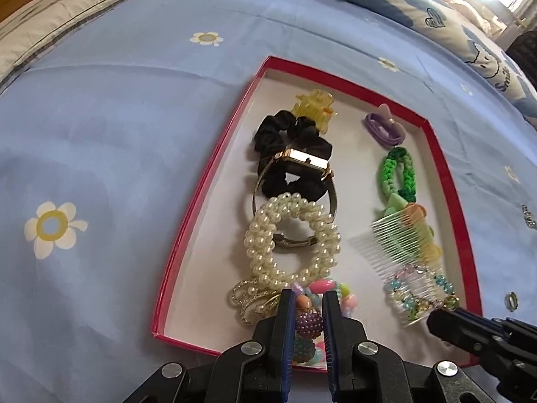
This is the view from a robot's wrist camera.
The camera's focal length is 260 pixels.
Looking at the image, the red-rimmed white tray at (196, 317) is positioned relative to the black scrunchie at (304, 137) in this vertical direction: down.
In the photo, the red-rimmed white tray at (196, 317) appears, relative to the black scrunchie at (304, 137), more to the left.
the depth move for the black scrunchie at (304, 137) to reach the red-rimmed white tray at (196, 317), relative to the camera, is closer
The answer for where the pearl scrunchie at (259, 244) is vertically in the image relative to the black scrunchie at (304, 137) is down.
